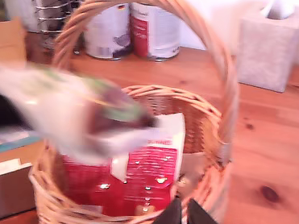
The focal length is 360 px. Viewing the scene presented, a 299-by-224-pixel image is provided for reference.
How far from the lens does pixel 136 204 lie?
0.32m

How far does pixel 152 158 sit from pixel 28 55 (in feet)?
1.75

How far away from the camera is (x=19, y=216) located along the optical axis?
1.397ft

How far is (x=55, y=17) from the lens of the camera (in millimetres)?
806

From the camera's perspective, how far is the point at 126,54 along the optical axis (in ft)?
2.56

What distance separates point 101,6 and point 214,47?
101 millimetres

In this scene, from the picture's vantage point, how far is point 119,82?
0.69 metres

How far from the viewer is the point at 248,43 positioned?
0.64 meters

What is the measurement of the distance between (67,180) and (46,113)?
5.25 inches

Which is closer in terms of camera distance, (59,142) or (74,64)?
(59,142)

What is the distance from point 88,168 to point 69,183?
0.02 meters

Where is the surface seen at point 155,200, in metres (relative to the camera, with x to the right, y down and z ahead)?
(0.005, 0.076, 0.311)

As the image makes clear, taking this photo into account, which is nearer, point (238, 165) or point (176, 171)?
point (176, 171)

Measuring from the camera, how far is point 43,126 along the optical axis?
22.8 cm

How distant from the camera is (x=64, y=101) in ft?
0.74

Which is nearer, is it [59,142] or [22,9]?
[59,142]

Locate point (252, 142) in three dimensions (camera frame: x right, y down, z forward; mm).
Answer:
(153, 45, 536)
